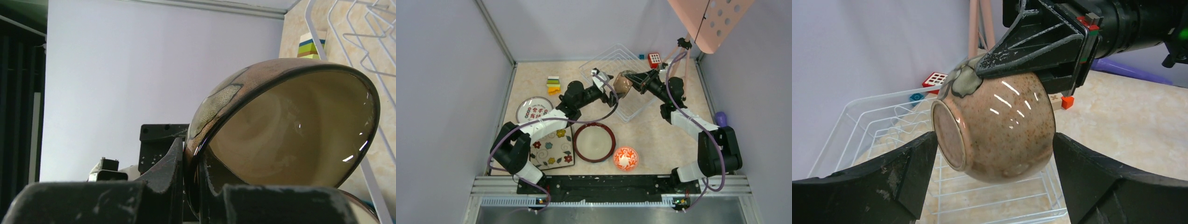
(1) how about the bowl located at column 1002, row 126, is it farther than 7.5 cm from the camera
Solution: Yes
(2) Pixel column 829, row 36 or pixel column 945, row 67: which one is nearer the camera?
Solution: Pixel column 829, row 36
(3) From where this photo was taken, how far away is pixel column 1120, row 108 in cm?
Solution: 49.2 cm
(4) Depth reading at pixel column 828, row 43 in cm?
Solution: 39.6 cm
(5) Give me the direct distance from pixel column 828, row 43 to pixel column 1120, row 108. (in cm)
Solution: 65.8 cm
